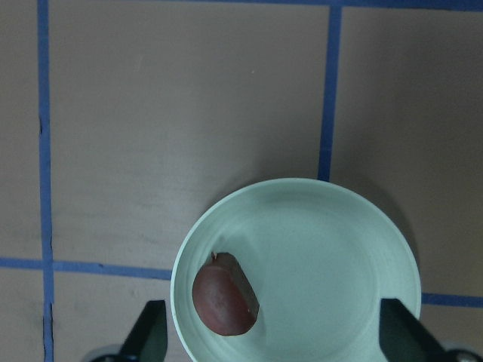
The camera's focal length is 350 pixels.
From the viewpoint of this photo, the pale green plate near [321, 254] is 29 centimetres away.
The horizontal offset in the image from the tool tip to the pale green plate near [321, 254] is 5 centimetres right.
